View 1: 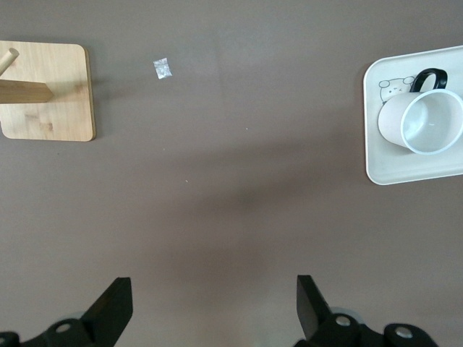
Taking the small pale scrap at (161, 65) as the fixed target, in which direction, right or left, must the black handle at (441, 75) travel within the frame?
left
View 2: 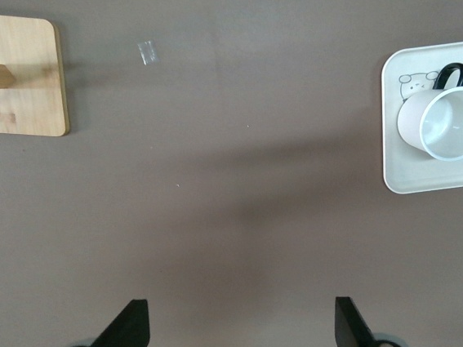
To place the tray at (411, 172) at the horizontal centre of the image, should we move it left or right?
left
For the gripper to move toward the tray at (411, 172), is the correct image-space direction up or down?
up
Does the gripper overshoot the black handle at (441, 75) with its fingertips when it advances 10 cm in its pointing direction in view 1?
nope
